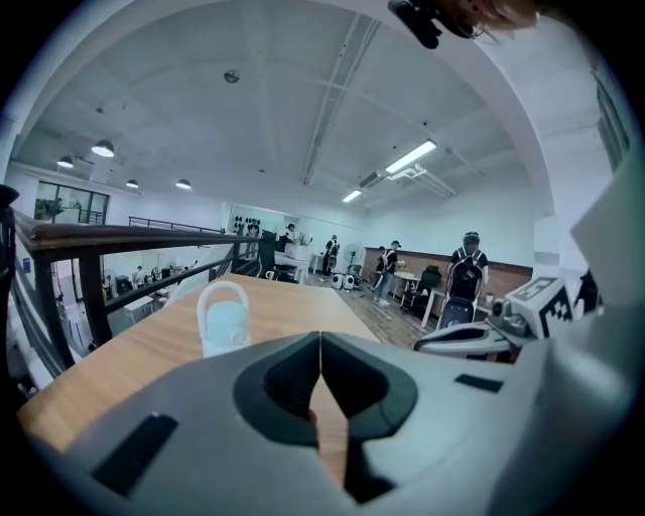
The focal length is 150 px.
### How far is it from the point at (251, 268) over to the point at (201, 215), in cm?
357 cm

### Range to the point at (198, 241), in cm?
73 cm

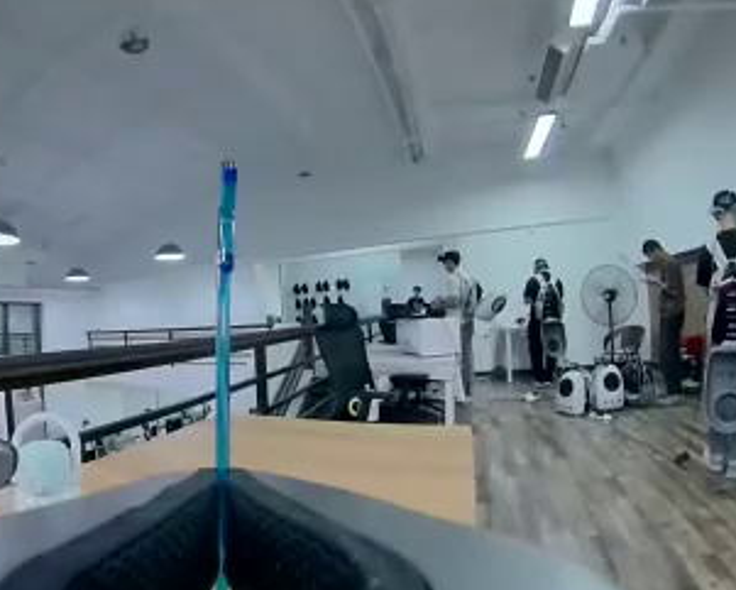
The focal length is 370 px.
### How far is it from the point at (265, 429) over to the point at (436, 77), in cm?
395 cm

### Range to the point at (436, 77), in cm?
373 cm

